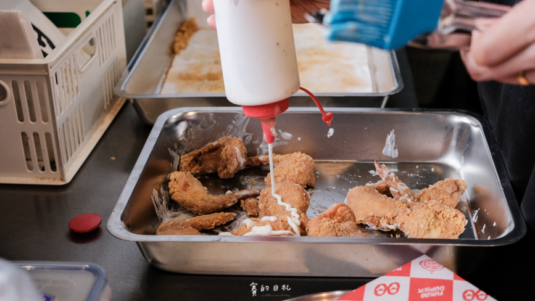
The squeeze bottle red nozzle at x=276, y=111 appears at a camera distance of 53.4 centimetres.
The depth at the fried chicken piece at x=200, y=195 is 66.3 centimetres.
From the look of it, the blue silicone basting brush at x=395, y=3 is 42.8 centimetres from the camera.
The distance between the camera and point x=10, y=174 comes out to 69.0 centimetres.
Depth-wise, point x=46, y=139 exceeds point x=414, y=244 by 14.1 centimetres.
Point x=21, y=238 sits 62.2 centimetres from the camera.
